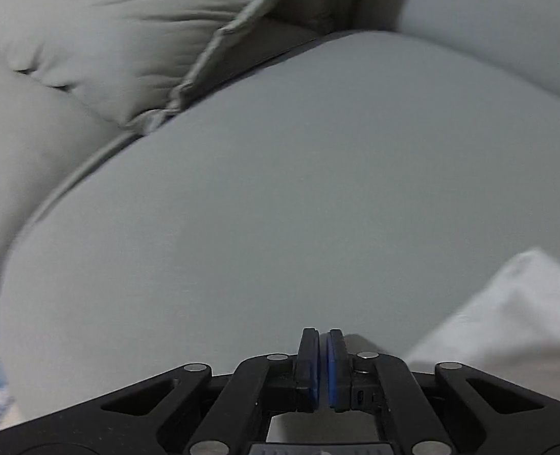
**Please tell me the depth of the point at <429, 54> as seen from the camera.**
43.6cm.

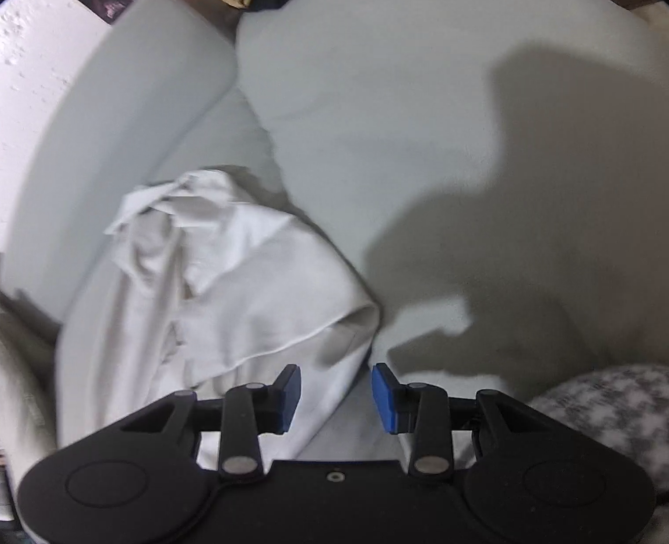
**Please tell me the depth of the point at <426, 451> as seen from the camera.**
6.0cm.

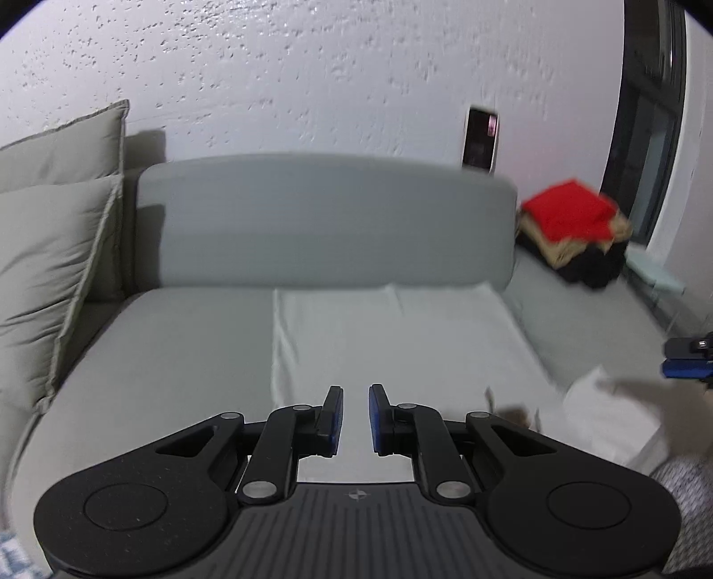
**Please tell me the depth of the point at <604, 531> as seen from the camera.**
3.9cm.

